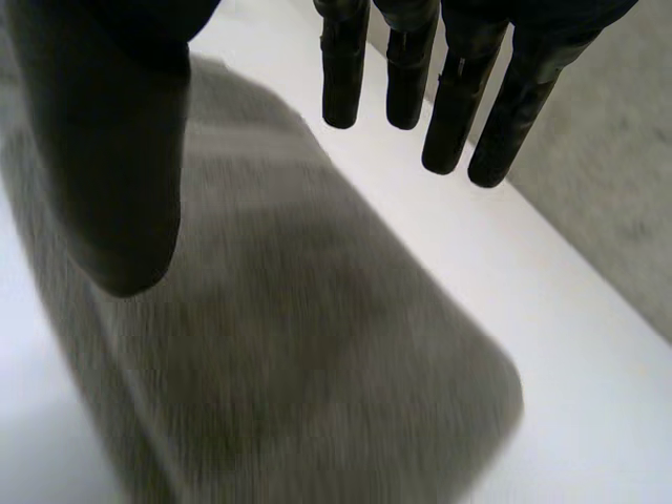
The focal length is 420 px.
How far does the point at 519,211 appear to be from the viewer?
0.567 m

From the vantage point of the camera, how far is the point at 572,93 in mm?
559

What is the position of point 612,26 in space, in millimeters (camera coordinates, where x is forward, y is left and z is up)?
(519, -355, 281)

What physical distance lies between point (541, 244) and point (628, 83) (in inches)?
9.01

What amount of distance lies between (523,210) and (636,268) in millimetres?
161

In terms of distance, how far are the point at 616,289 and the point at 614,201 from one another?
121 mm

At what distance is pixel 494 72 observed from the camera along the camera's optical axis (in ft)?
2.035

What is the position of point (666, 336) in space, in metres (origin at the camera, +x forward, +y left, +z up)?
(0.533, -0.435, -0.115)

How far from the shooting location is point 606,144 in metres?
0.543

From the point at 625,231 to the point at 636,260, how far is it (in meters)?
0.041

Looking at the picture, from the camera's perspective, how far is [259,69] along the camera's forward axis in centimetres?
50.7

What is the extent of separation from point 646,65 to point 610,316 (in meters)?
0.311

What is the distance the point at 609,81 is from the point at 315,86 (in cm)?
38.1

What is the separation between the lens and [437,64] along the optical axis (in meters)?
0.680

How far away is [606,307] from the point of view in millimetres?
503

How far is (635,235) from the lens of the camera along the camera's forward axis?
53.8cm

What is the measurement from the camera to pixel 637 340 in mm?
486

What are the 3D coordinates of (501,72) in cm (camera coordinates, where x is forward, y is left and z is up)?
(61.4, -25.3, 26.2)
